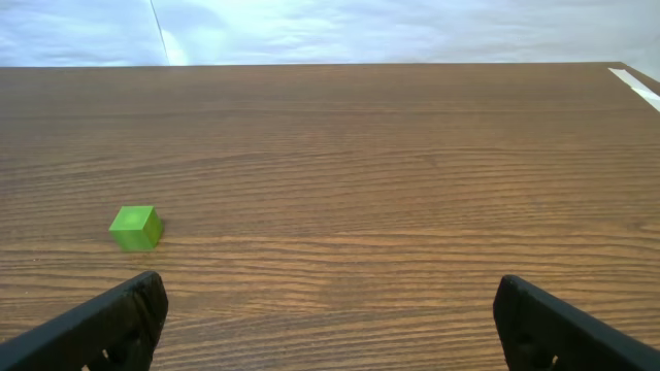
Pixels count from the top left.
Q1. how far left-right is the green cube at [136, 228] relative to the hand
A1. left by 15.5 cm

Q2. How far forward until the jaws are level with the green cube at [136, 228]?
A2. about 14.4 cm

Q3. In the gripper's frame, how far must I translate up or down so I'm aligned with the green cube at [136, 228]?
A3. down by 8.0 cm

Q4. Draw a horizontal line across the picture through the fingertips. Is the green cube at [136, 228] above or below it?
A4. above

